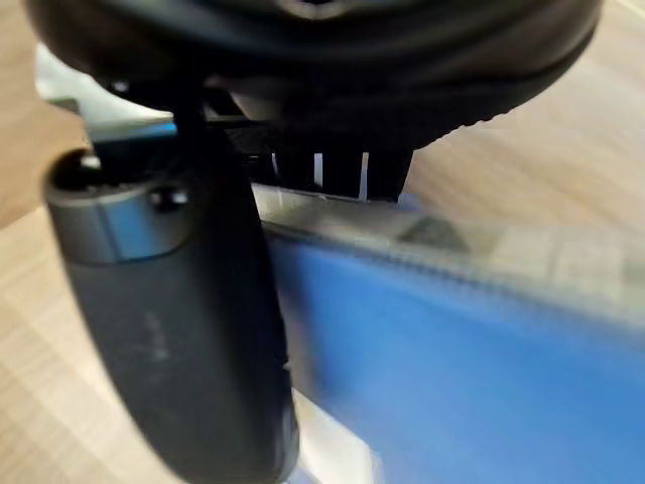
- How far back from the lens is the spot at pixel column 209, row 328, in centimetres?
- 6.0 centimetres.
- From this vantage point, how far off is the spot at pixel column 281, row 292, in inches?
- 3.2 inches.
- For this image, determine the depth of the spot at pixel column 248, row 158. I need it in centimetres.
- 10.0 centimetres.
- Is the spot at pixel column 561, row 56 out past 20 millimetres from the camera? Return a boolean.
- True
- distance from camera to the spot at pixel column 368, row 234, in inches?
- 2.7 inches.
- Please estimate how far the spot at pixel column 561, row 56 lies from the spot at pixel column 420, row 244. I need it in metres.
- 0.040 metres.
